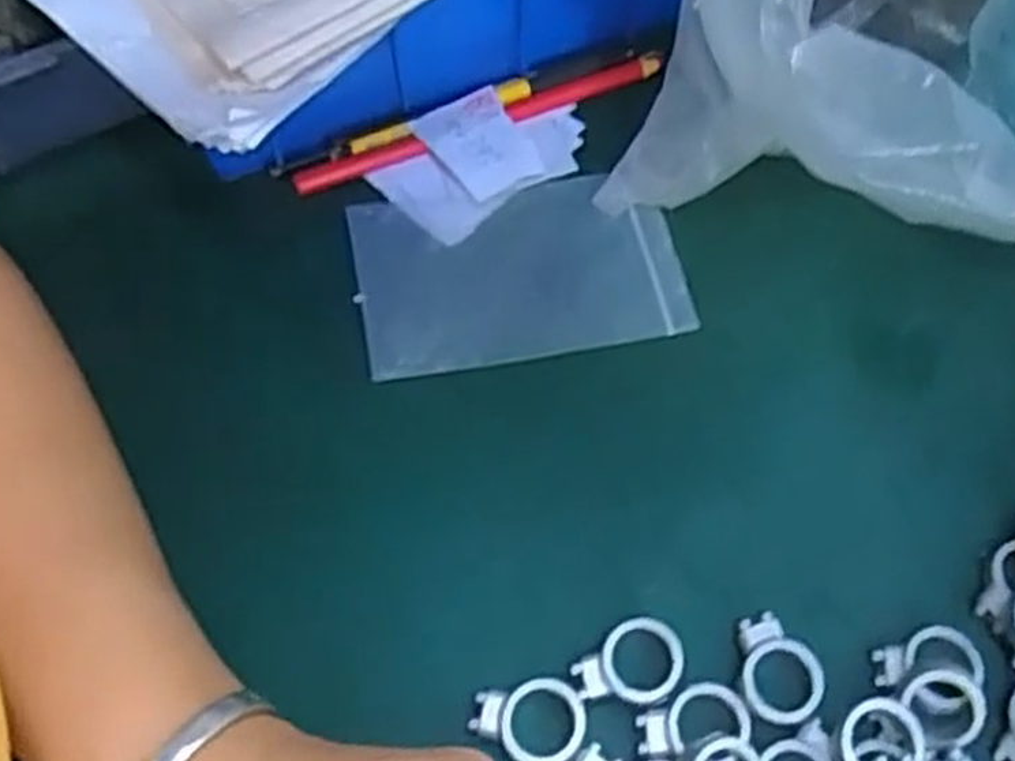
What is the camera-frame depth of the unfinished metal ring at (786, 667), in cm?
33.4
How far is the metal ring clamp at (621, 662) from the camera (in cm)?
33.1
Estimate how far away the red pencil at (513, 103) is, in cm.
44.7
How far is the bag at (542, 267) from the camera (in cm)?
41.5
